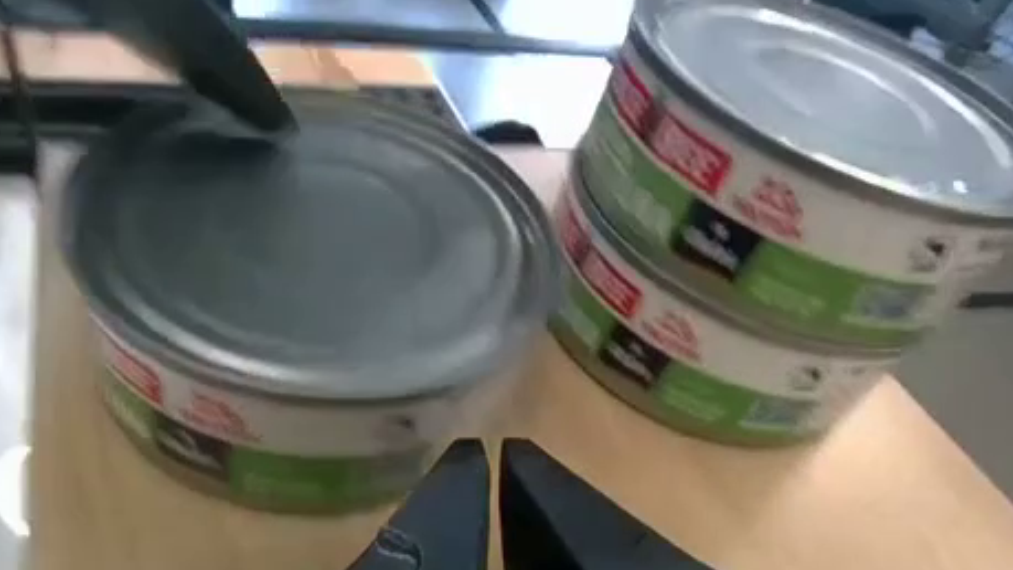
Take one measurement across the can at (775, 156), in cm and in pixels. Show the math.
Physical size ≈ 7.2 cm
Opposite edges: (607, 89), (1007, 249)
Size in the image = sqrt((1007 - 607)^2 + (249 - 89)^2) = 431 px
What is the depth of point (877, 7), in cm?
237.6
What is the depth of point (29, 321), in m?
0.332
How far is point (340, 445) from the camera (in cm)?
10.9
